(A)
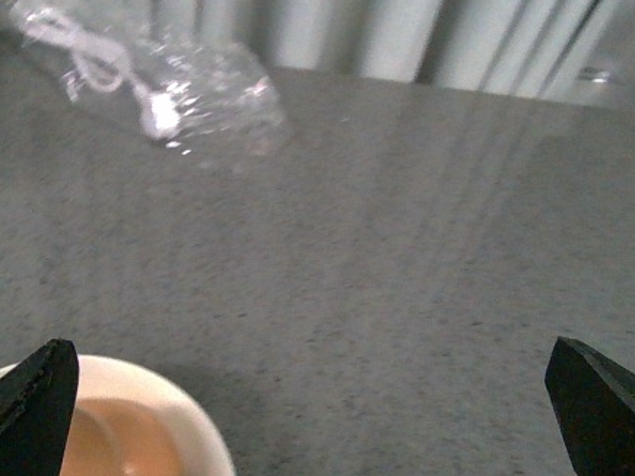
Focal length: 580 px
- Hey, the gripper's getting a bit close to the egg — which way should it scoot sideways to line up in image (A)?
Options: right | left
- left
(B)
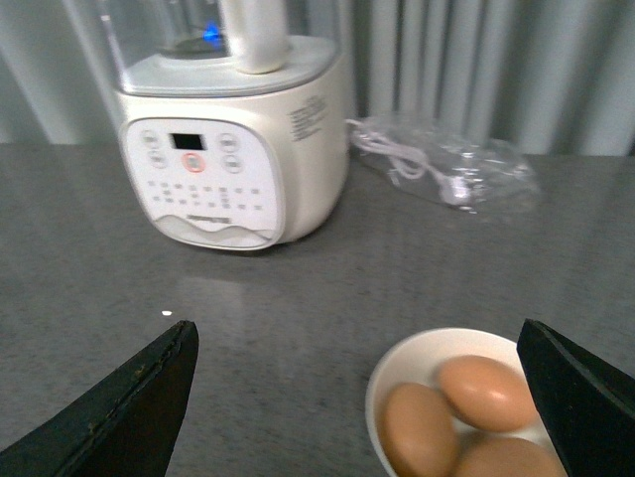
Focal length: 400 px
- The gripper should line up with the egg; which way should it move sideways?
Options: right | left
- right
